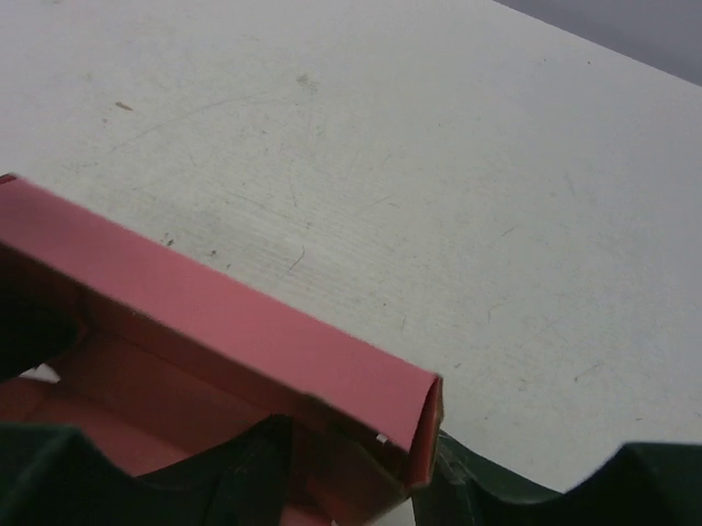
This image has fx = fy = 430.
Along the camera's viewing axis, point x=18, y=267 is 12.4 cm out.
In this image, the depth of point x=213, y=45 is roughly 32.3 cm.
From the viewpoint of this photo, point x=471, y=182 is 29.6 cm away.
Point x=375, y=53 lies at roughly 35.6 cm from the camera.
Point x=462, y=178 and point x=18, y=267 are 25.2 cm apart.
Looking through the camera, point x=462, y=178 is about 29.7 cm away.
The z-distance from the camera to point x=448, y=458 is 9.8 cm.
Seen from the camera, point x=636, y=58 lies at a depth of 47.7 cm.
